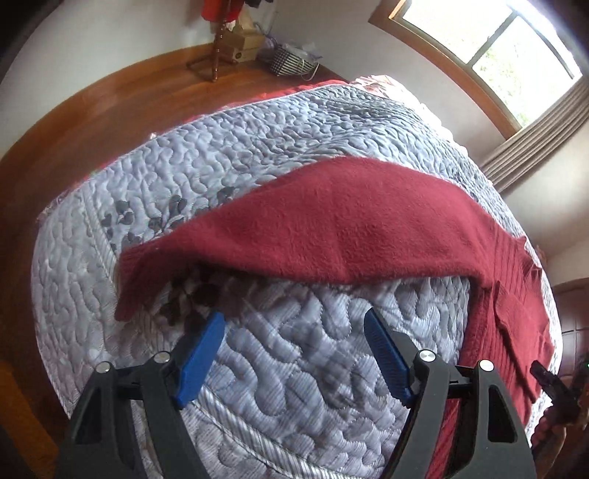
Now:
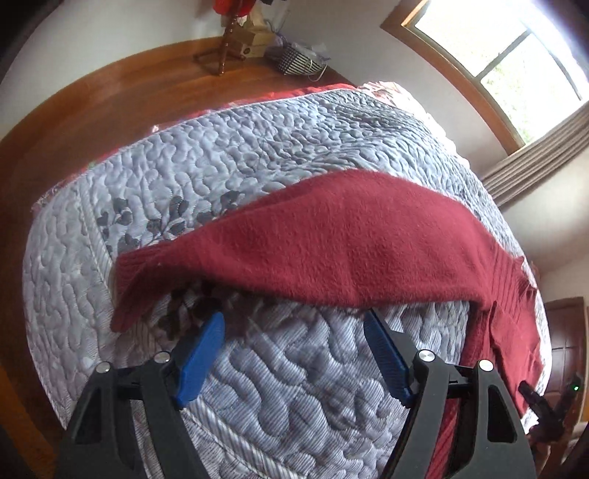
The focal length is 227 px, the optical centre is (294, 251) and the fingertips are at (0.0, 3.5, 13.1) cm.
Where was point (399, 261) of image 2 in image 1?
[390, 238]
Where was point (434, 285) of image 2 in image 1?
[427, 260]
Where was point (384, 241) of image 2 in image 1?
[374, 220]
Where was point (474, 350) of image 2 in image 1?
[477, 328]
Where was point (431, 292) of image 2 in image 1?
[424, 266]
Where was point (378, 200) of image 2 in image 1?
[367, 184]
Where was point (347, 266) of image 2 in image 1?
[337, 245]
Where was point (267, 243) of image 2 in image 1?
[257, 226]
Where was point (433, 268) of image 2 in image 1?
[426, 244]
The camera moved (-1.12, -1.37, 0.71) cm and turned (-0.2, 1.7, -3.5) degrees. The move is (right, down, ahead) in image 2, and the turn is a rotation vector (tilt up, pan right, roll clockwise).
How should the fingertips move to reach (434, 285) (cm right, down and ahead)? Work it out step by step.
Match in image 1: (427, 260)
Lens distortion: too large to triangulate
Depth by eye ≈ 15.3 cm
Right of the camera ≈ 11.1 cm
Down from the camera ≈ 2.7 cm
From the fingertips = (right, down, depth) − fingertips = (11.1, 2.7, 15.3) − (0.0, 3.5, 13.1) = (11.1, -0.8, 2.2) cm
Would the fingertips close on that exact spot? no
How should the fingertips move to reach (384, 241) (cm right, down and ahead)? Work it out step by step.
Match in image 1: (374, 220)
Lens distortion: too large to triangulate
Depth by eye ≈ 16.7 cm
Right of the camera ≈ 7.1 cm
Down from the camera ≈ -0.8 cm
From the fingertips = (right, down, depth) − fingertips = (7.1, -0.8, 16.7) − (0.0, 3.5, 13.1) = (7.1, -4.3, 3.6) cm
Would the fingertips close on that exact spot? no
